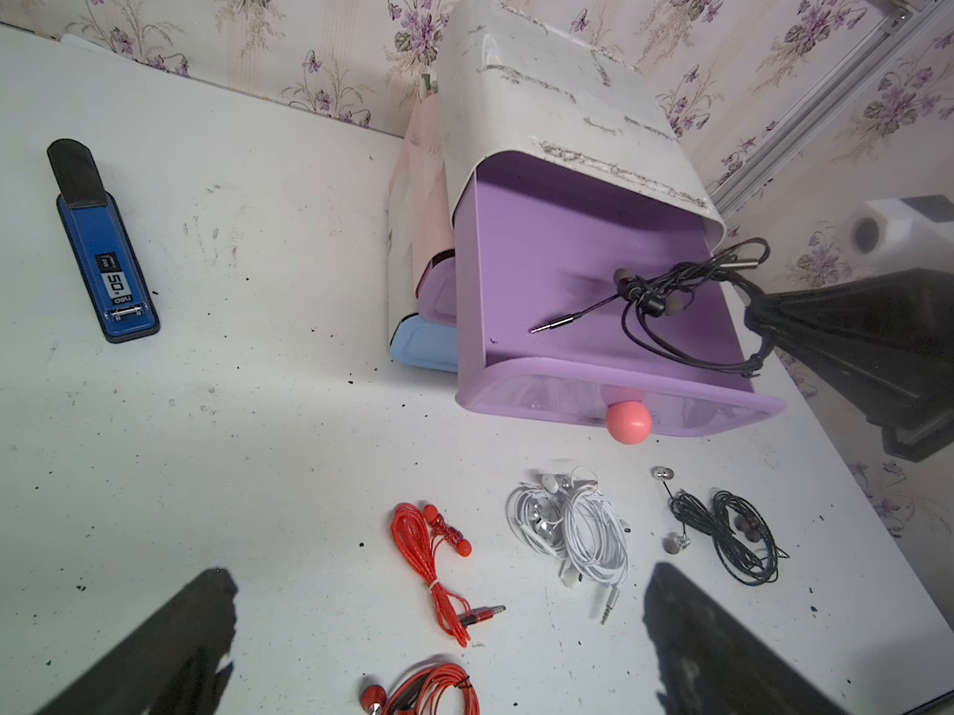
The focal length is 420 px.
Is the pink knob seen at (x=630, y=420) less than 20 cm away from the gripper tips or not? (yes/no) Yes.
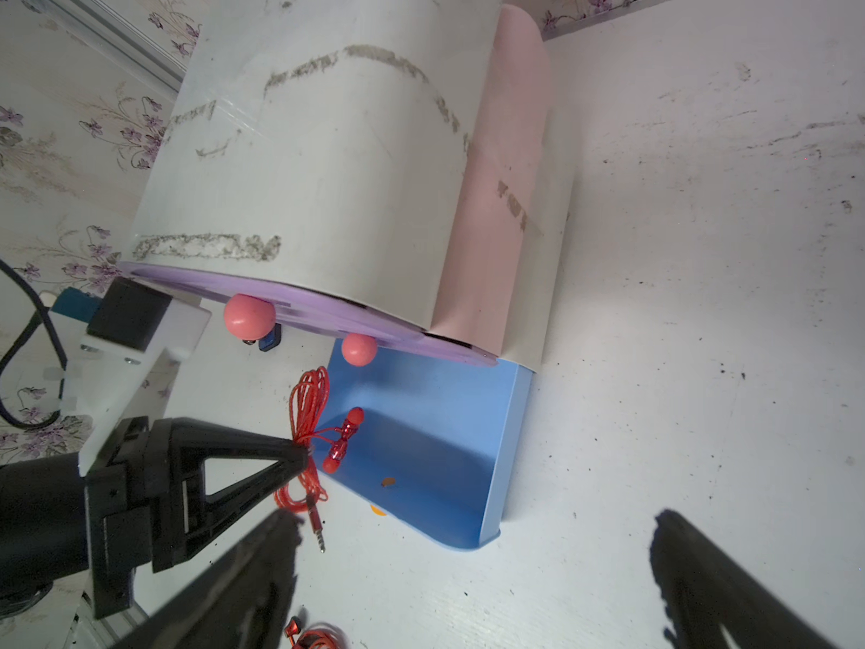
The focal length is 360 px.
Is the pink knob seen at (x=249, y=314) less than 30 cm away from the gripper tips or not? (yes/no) Yes.
